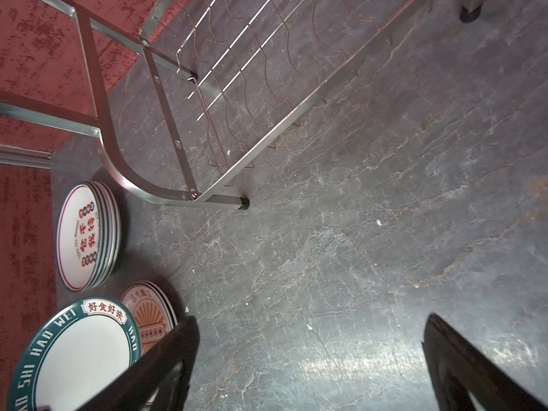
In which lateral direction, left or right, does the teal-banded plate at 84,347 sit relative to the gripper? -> Left for the teal-banded plate at 84,347.
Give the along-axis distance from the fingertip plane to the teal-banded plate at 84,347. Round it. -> The teal-banded plate at 84,347 is 0.15 m ahead.
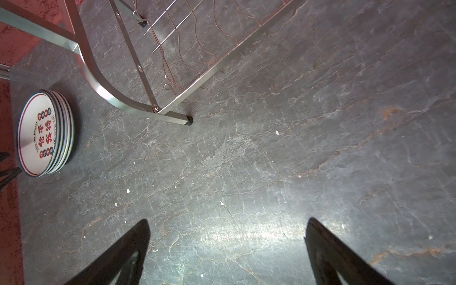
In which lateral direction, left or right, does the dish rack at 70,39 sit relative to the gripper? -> Left for the dish rack at 70,39.
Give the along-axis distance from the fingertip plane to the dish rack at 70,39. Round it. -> The dish rack at 70,39 is 0.12 m ahead.
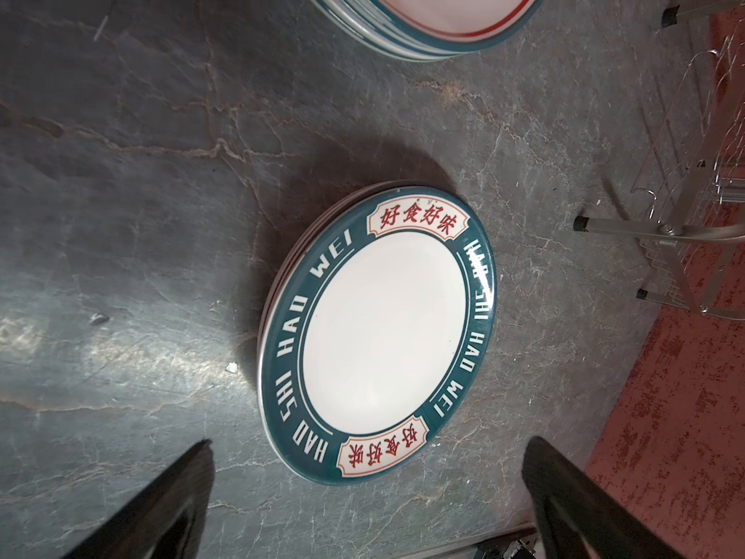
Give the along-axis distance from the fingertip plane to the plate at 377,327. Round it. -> The plate at 377,327 is 0.12 m ahead.
